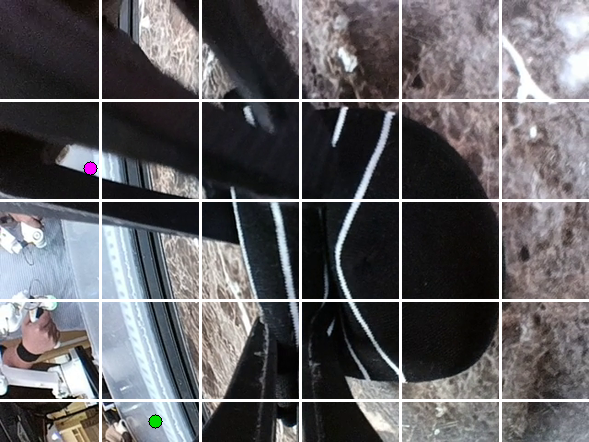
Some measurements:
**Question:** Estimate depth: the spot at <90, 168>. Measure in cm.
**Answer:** 27 cm

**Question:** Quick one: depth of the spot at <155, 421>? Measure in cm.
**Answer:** 28 cm

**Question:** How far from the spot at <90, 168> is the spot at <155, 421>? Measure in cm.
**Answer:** 28 cm

